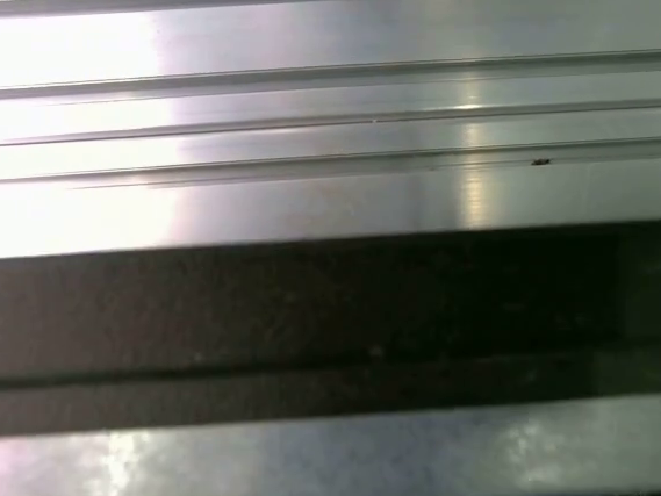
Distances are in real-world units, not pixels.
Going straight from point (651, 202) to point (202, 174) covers 20.7 cm.
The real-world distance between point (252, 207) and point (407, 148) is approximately 7.6 cm.
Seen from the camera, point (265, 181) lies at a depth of 21.3 cm.
